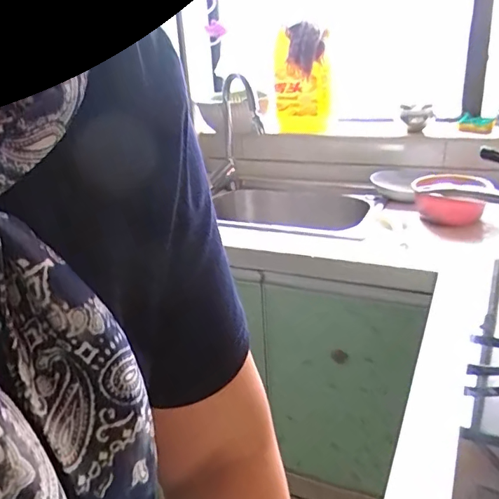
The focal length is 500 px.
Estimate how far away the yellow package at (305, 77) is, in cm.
155.9
